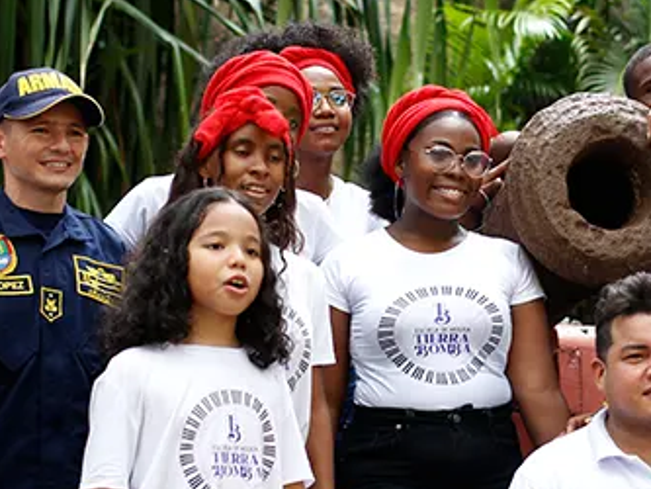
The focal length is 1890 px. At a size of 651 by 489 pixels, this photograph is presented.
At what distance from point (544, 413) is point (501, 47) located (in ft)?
19.7

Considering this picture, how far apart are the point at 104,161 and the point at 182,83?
0.42 m

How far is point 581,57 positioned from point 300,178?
635 centimetres

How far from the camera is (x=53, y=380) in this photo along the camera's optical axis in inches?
165

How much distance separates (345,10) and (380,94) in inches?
15.3

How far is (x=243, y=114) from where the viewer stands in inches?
173

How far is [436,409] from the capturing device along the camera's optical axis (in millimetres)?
4502

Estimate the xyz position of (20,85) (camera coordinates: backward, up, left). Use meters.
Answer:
(-4.37, 0.36, 0.69)

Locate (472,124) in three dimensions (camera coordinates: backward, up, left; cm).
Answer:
(-466, 30, -36)

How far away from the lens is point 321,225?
4.97 m

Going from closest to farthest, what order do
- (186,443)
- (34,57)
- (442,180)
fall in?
(186,443) → (442,180) → (34,57)

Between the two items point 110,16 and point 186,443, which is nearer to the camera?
point 186,443

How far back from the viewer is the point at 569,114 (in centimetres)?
448

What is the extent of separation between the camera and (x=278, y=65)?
4740 millimetres

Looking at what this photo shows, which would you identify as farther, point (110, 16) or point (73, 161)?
point (110, 16)

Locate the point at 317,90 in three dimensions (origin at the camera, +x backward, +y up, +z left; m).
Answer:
(-5.05, 0.41, 0.02)

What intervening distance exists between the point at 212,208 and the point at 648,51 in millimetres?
1826

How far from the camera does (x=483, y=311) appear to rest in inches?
179

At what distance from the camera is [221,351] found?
3928 mm

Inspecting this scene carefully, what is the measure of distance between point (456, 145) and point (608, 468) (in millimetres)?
980

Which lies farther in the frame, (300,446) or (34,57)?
(34,57)

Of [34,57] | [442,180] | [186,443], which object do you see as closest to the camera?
[186,443]

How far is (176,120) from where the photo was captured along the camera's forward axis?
7.56 metres
